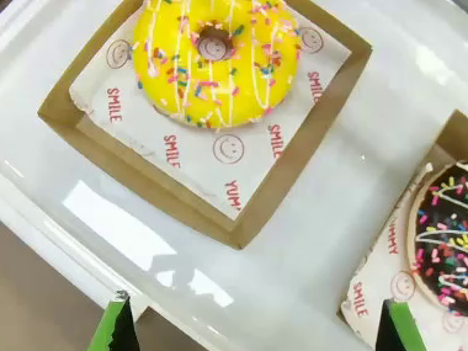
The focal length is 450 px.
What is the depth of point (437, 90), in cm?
27.4
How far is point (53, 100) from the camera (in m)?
0.22
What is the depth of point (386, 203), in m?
0.26
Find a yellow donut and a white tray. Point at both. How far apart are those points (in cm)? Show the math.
Yellow donut: pixel (216, 42), depth ≈ 24.1 cm
White tray: pixel (260, 304), depth ≈ 24.0 cm
Difference across the image ≈ 14.8 cm
Depth difference = 24.1 - 24.0 = 0.1 cm
Total distance = √(difference across the image² + depth difference²) = √(14.8² + 0.1²) = 14.8 cm
